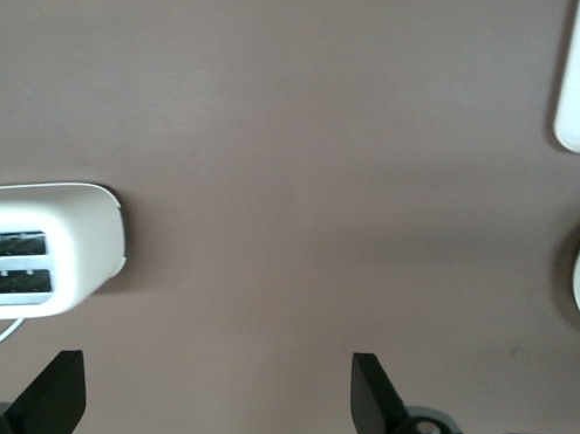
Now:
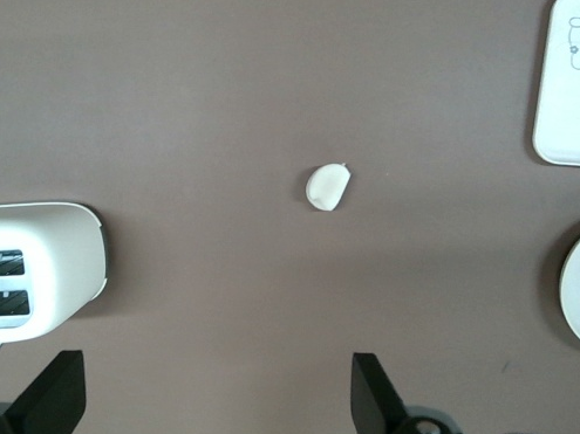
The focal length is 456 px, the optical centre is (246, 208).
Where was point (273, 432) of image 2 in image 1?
[284, 406]
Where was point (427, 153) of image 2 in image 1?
[443, 139]
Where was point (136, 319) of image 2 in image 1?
[153, 297]
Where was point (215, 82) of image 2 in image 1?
[231, 65]
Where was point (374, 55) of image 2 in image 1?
[393, 38]
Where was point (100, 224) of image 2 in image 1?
[119, 204]
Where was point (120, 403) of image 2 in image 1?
[137, 375]
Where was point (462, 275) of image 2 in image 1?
[474, 261]
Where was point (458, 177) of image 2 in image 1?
[475, 163]
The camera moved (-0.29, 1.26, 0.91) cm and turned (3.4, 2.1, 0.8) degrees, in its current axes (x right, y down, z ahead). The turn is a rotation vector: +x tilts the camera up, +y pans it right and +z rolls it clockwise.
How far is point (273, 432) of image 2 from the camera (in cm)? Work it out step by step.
Same point in image 1: (284, 406)
Lens distortion: small
Corrected for the turn = (284, 406) rotated by (-3.4, -2.1, -0.8) degrees = (271, 438)
Shift in y = 438 - 432 = 6 px, too small to triangulate
Depth by eye ≈ 63.7 cm
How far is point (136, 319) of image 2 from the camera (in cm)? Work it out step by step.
Same point in image 1: (153, 297)
Lens distortion: small
Corrected for the turn = (153, 297) rotated by (-3.4, -2.1, -0.8) degrees = (136, 328)
Shift in y = 328 - 319 = 9 px, too small to triangulate
Depth by eye ≈ 62.3 cm
